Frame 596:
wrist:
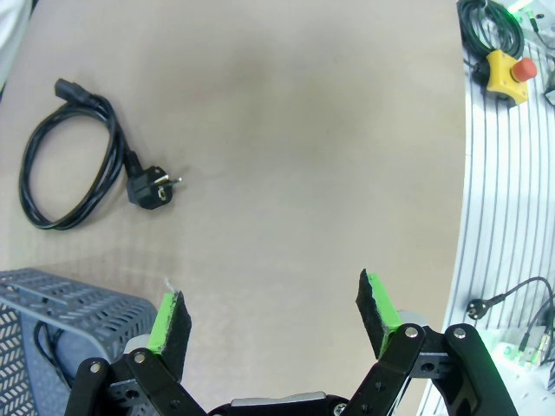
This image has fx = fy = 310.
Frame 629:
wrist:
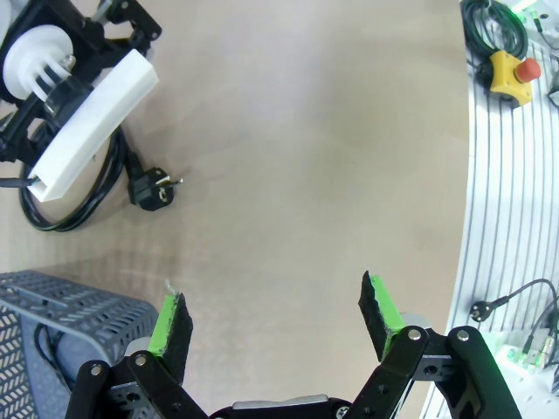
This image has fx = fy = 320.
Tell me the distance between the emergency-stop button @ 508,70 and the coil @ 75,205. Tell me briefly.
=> Straight line: 0.653 m.
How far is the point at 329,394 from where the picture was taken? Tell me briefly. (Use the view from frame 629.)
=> The point at 329,394 sits about 0.297 m away.
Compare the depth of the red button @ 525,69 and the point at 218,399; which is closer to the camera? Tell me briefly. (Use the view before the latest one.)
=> It's the point at 218,399.
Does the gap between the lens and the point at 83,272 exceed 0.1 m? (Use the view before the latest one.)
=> yes
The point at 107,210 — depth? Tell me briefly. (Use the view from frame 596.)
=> Close to 0.296 m.
